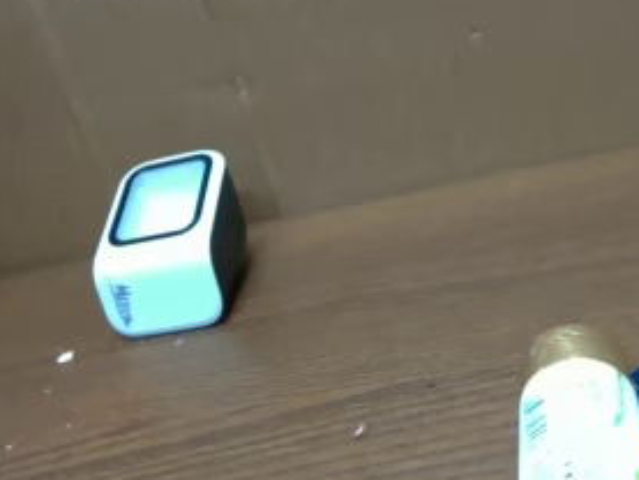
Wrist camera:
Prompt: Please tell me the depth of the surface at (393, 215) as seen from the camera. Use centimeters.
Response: Estimated at 60.0 centimeters.

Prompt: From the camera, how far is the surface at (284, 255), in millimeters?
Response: 594 millimeters, roughly.

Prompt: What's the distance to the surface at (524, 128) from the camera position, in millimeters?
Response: It's 589 millimeters away.

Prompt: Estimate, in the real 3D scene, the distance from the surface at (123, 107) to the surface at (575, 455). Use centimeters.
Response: 49.0 centimeters

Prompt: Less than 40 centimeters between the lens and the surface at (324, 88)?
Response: No.

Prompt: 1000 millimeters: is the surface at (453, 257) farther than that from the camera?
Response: No.

